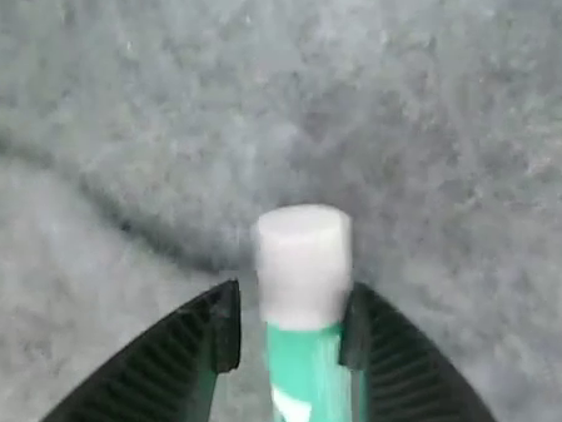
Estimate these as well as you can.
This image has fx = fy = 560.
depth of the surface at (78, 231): 13.5 cm
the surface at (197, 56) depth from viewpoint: 11.9 cm
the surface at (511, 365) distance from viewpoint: 14.5 cm
